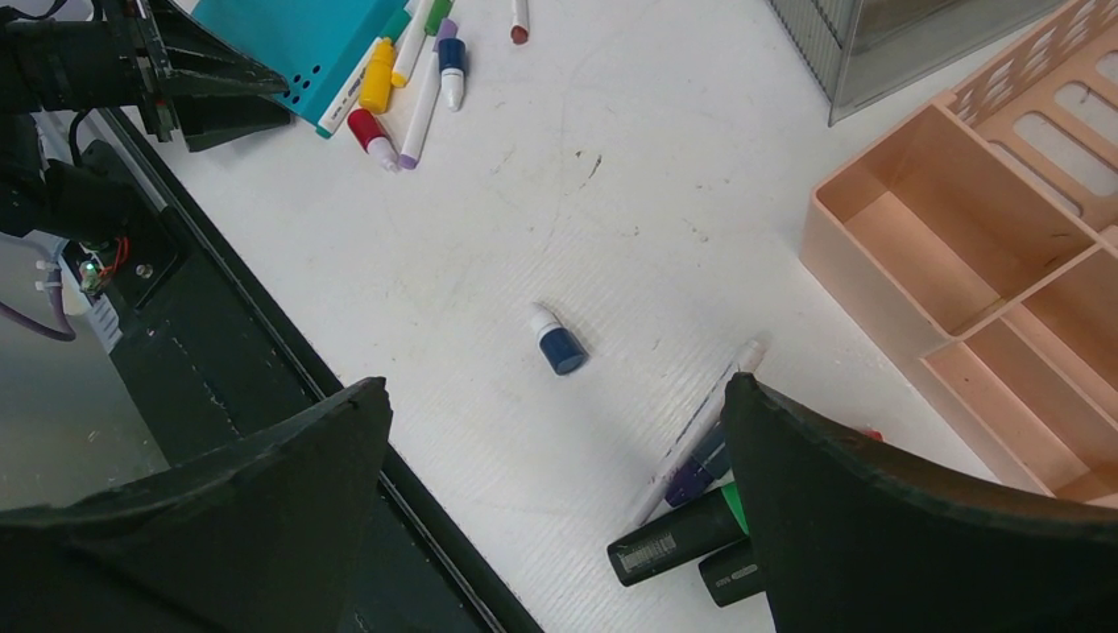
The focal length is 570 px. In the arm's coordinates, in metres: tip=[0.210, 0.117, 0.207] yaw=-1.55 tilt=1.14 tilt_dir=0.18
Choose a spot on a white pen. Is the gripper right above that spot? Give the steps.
White pen: pixel (750, 352)
Going straight down, the gripper lands at: (669, 426)
Error right in the image ≈ 0.049 m
Error up in the image ≈ 0.040 m
Image right, in the arm's axes = (cos(yaw), sin(yaw)) = (cos(-1.55), sin(-1.55)) = (0.021, -1.000)
Image up, in the arm's axes = (-sin(yaw), cos(yaw)) = (1.000, 0.021)
Move = error right × image right + error up × image up = 0.049 × (0.021, -1.000) + 0.040 × (1.000, 0.021) = (0.041, -0.048) m
Target = tip + move = (0.210, 0.117) + (0.041, -0.048) = (0.251, 0.069) m
Length of the move = √(0.041² + (-0.048)²) = 0.063 m
Lined up (within 0.02 m)? 0.063 ≥ 0.02, so no
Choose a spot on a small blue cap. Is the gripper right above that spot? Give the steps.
Small blue cap: pixel (560, 348)
Going straight down, the gripper lands at: (669, 426)
Error right in the image ≈ -0.059 m
Error up in the image ≈ 0.046 m
Image right, in the arm's axes = (cos(yaw), sin(yaw)) = (cos(-1.55), sin(-1.55)) = (0.021, -1.000)
Image up, in the arm's axes = (-sin(yaw), cos(yaw)) = (1.000, 0.021)
Move = error right × image right + error up × image up = -0.059 × (0.021, -1.000) + 0.046 × (1.000, 0.021) = (0.045, 0.060) m
Target = tip + move = (0.210, 0.117) + (0.045, 0.060) = (0.255, 0.177) m
Length of the move = √(0.045² + 0.060²) = 0.075 m
Lined up (within 0.02 m)? 0.075 ≥ 0.02, so no
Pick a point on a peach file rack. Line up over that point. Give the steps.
Peach file rack: pixel (960, 251)
Going straight down, the gripper lands at: (669, 426)
Error right in the image ≈ 0.157 m
Error up in the image ≈ 0.087 m
Image right, in the arm's axes = (cos(yaw), sin(yaw)) = (cos(-1.55), sin(-1.55)) = (0.021, -1.000)
Image up, in the arm's axes = (-sin(yaw), cos(yaw)) = (1.000, 0.021)
Move = error right × image right + error up × image up = 0.157 × (0.021, -1.000) + 0.087 × (1.000, 0.021) = (0.090, -0.155) m
Target = tip + move = (0.210, 0.117) + (0.090, -0.155) = (0.300, -0.038) m
Length of the move = √(0.090² + (-0.155)²) = 0.179 m
Lined up before moving (within 0.02 m)? 0.179 ≥ 0.02, so no
